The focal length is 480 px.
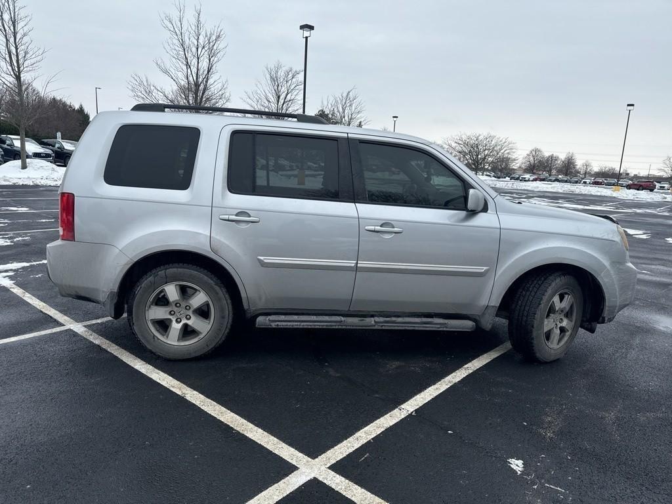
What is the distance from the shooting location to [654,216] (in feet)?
70.0

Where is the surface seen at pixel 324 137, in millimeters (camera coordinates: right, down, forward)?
(-93, -930, 3902)

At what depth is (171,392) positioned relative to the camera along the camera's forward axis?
11.3 feet

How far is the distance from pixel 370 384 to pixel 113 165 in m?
2.60

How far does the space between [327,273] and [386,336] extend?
1.29 m

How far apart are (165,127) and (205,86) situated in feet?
60.2

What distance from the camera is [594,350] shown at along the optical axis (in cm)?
467

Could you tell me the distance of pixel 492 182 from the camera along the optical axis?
5709 cm

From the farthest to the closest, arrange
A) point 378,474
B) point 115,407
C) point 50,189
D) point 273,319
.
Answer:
point 50,189 → point 273,319 → point 115,407 → point 378,474

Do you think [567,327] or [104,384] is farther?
[567,327]

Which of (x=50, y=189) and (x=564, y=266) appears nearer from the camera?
(x=564, y=266)

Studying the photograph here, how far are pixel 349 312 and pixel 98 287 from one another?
1998 mm

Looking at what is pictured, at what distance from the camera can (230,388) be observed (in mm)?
3533

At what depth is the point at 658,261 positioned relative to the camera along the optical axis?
976 cm

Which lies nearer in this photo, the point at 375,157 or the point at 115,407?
the point at 115,407

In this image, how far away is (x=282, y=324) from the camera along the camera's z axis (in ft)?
12.6

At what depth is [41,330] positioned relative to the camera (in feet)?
14.8

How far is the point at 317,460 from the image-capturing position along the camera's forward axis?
272 cm

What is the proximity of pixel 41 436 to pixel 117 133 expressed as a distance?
87.5 inches

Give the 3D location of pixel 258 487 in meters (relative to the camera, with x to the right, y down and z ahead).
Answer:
(-0.40, 1.21, 2.46)

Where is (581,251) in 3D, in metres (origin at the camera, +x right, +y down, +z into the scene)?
(2.06, 0.00, 4.03)

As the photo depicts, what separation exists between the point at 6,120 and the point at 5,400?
24492 mm

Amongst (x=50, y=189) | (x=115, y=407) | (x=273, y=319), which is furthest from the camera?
(x=50, y=189)
